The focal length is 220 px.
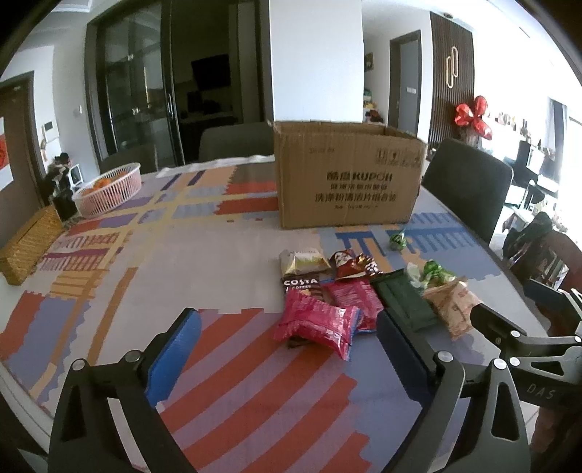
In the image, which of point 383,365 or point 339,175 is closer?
point 383,365

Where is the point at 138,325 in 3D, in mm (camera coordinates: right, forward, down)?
(-177, 209, 91)

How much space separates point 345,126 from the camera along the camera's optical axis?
37.4cm

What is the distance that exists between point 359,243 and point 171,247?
293 mm

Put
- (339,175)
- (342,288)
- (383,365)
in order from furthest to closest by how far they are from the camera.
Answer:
1. (339,175)
2. (342,288)
3. (383,365)

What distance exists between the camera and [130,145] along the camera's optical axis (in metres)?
1.389

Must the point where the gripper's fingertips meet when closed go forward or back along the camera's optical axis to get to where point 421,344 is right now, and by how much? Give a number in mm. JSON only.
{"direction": "back", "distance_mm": 59}

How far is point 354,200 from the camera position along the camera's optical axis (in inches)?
12.68

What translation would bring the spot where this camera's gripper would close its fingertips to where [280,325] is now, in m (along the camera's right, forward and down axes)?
(-0.006, 0.063, 0.035)

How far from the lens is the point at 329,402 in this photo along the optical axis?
151 millimetres

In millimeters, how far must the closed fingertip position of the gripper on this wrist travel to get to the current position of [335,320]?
68

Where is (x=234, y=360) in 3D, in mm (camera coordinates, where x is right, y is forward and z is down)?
(-50, 185, 104)

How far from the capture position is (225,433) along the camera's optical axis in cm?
12.8

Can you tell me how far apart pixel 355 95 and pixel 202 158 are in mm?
1085

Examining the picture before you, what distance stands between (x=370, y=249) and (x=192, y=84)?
374.5cm

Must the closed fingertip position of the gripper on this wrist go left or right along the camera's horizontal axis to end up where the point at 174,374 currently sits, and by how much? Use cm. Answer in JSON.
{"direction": "left", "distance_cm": 4.7}

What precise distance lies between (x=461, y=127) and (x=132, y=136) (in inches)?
131.78

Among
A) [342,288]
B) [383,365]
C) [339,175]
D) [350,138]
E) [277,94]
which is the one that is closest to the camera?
[383,365]

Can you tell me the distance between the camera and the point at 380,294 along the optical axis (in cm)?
22.7

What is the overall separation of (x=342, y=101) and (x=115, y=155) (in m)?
1.340

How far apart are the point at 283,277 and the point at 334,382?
133mm

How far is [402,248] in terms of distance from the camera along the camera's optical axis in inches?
11.44

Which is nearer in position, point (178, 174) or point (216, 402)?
point (216, 402)

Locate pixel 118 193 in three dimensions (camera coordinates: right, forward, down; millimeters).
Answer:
(-467, 473, -148)

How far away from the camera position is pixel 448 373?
0.172ft

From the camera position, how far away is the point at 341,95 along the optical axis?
3.871ft
